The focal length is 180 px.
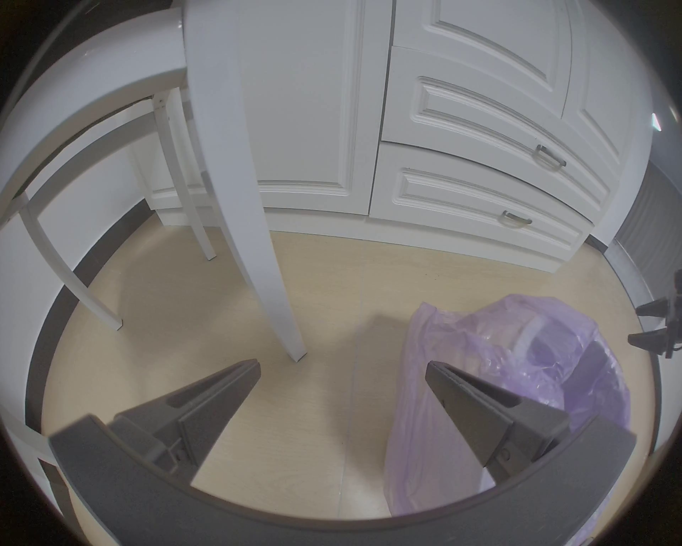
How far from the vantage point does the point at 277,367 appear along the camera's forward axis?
280mm

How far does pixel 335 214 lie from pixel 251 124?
0.948 ft

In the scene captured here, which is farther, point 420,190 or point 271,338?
point 420,190

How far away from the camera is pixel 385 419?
0.767 ft

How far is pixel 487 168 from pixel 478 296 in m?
0.305

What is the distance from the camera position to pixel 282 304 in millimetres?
170

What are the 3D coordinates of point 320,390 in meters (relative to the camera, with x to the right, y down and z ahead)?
(-0.031, 0.185, 0.262)

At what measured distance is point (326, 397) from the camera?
0.835 feet

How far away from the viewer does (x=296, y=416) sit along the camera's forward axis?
9.12 inches

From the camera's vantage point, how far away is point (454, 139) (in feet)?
0.898

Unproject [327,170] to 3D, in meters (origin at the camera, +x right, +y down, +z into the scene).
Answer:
(-0.028, -0.225, 0.370)

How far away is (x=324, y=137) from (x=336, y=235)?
0.256 meters

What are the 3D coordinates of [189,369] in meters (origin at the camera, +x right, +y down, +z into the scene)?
(-0.277, 0.176, 0.253)

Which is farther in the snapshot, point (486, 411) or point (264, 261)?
point (264, 261)

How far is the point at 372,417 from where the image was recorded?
237 millimetres

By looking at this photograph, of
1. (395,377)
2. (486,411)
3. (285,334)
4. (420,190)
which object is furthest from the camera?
(420,190)

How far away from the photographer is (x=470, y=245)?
465 mm

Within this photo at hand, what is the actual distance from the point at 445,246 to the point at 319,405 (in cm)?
49.9

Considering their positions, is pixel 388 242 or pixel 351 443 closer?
pixel 351 443

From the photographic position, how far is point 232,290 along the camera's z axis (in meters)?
0.379

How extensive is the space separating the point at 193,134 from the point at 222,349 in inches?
13.57

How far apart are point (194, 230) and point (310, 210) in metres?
0.295

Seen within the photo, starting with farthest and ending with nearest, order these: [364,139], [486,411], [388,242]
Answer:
1. [388,242]
2. [364,139]
3. [486,411]
